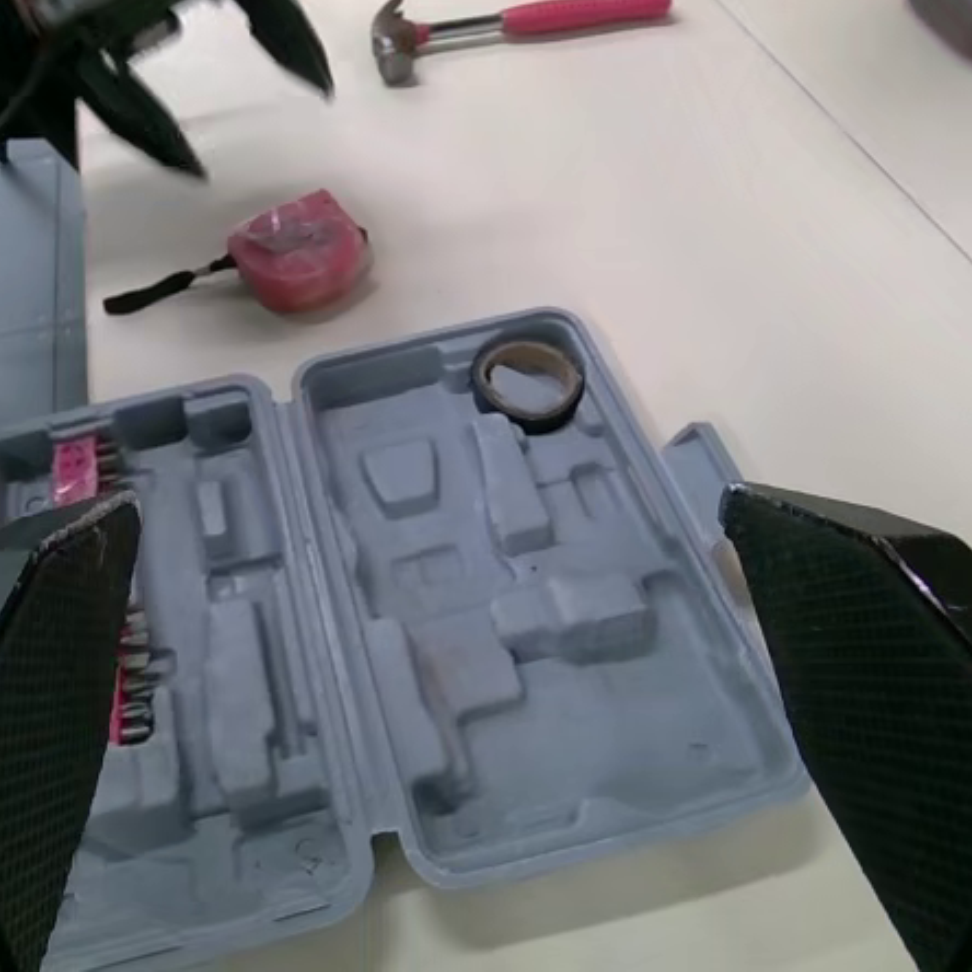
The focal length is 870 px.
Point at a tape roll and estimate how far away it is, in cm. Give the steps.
Pixel: (526, 357)
Edges: (478, 353), (574, 408)
Apparent size = sqrt((574 - 478)^2 + (408 - 353)^2) = 111 px
Real size: about 4.5 cm
Distance from the camera = focal length * real size / apparent size = 870 * 4.5 / 111 = 35.3 cm
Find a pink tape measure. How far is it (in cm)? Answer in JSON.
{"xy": [298, 255], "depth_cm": 38.6}
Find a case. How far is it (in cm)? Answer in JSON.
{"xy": [449, 631], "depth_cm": 28.1}
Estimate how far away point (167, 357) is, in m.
0.38
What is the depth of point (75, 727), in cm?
7.7
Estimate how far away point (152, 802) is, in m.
0.25
